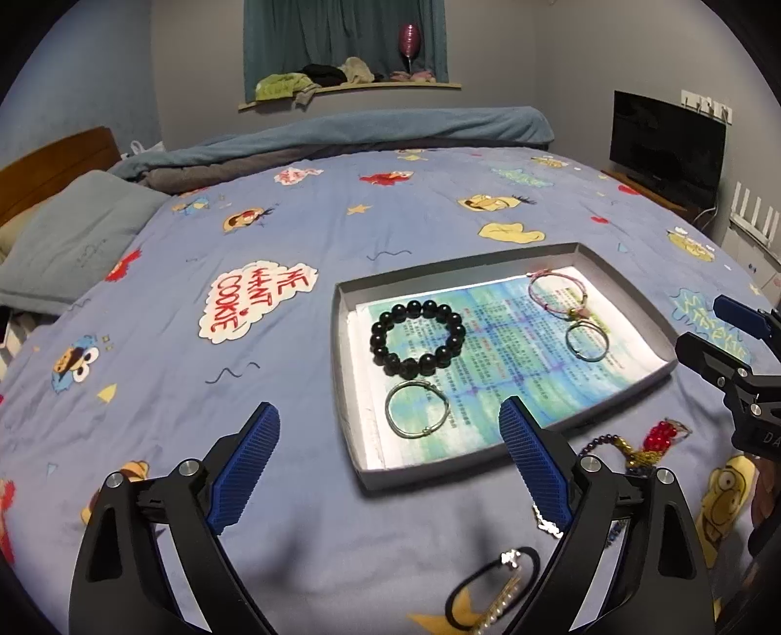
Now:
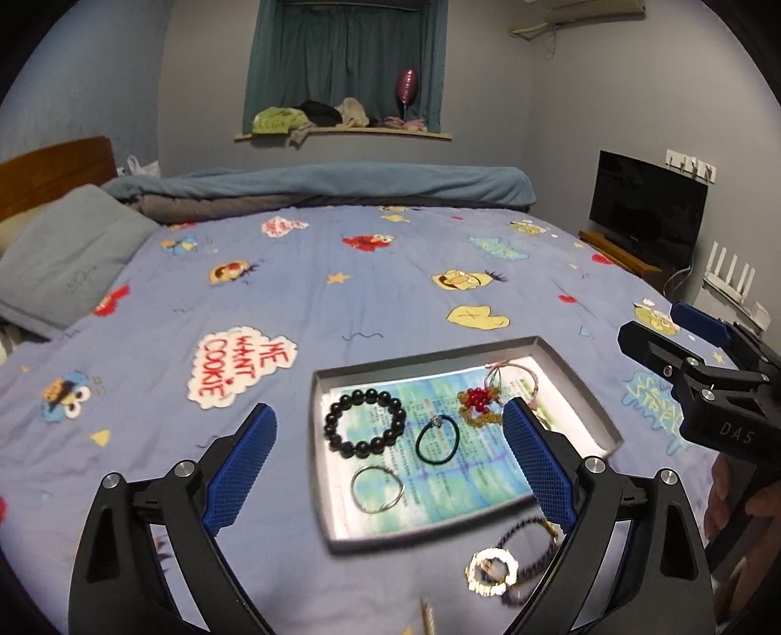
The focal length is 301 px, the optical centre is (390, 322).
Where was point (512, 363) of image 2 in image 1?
[554, 272]
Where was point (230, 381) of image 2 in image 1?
[244, 312]
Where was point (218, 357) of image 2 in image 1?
[232, 292]
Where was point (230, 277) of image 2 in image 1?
[244, 223]
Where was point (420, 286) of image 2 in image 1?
[446, 209]
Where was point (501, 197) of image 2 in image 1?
[518, 135]
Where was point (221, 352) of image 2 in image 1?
[235, 286]
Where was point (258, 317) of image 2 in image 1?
[275, 251]
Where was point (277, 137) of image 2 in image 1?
[282, 101]
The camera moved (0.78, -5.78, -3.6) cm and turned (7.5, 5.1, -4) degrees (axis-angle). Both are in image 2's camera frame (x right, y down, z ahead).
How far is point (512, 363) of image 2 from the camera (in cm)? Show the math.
Match in image 1: (554, 272)
Lens distortion: too large to triangulate
Estimated depth: about 37.5 cm
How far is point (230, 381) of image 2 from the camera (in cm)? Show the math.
Match in image 1: (244, 312)
Lens distortion: too large to triangulate
Estimated depth: about 33.3 cm
